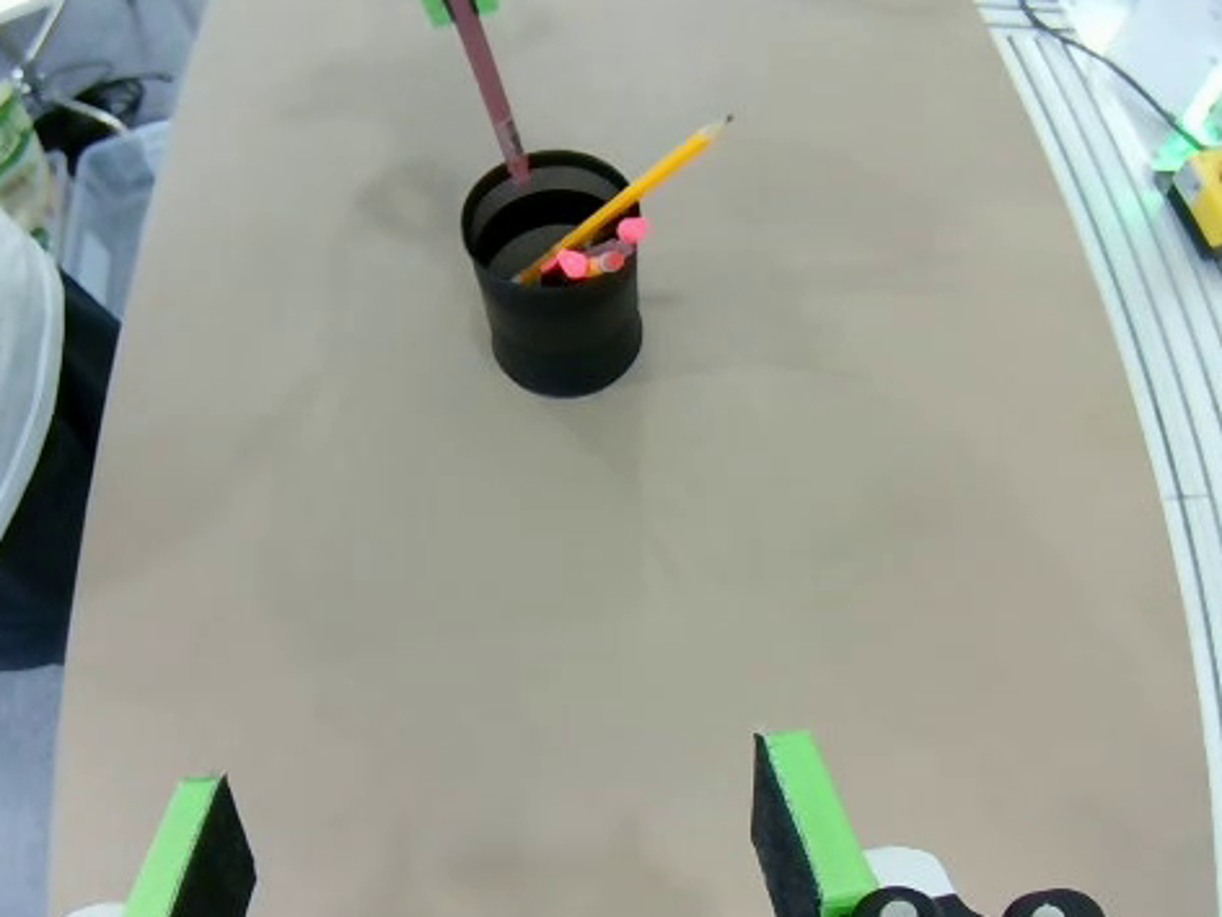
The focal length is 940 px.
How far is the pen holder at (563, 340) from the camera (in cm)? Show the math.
Real size: about 12.5 cm
Edge pixels: (534, 154), (576, 394)
Size in pixels = sqrt((576 - 534)^2 + (394 - 154)^2) = 244 px
Depth = focal length * real size / size in pixels = 940 * 12.5 / 244 = 48.2 cm
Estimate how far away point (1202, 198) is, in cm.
57.1
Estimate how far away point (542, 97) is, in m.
0.574
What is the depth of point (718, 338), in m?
0.491
